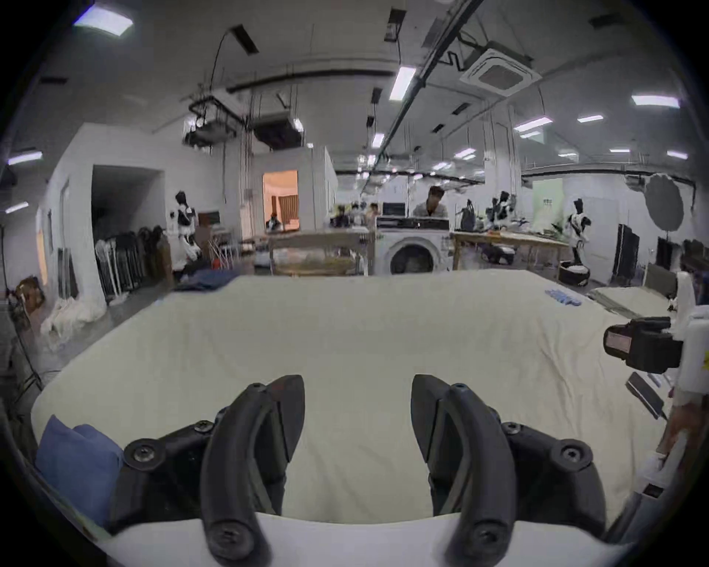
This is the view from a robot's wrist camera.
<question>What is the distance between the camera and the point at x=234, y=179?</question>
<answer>482.9 cm</answer>
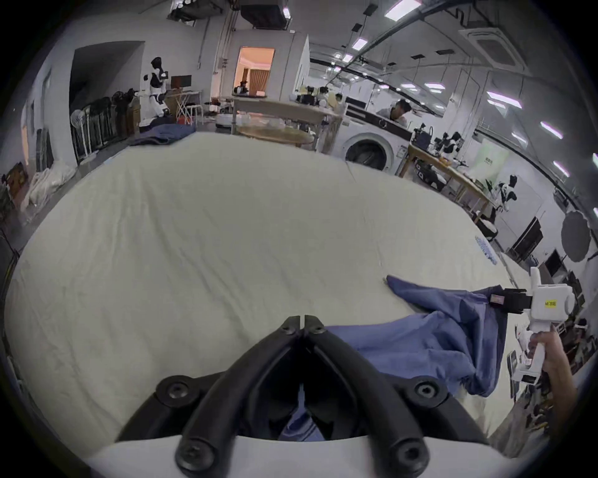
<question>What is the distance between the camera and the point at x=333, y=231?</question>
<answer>37.0 cm</answer>
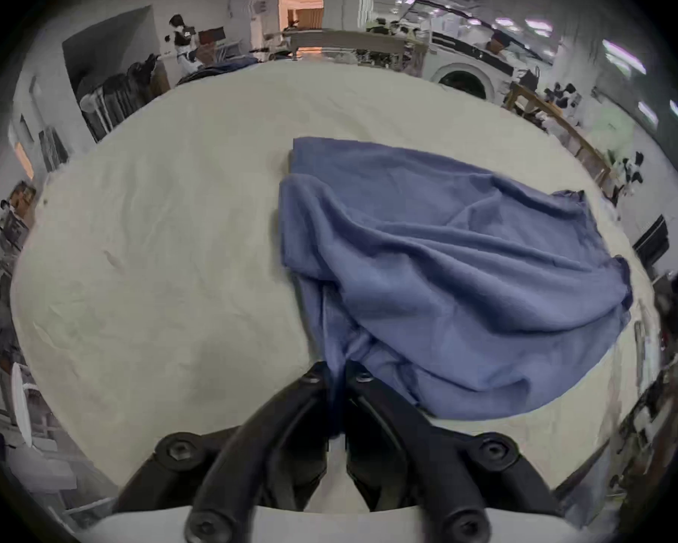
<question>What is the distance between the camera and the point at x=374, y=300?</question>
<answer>14.5 cm</answer>
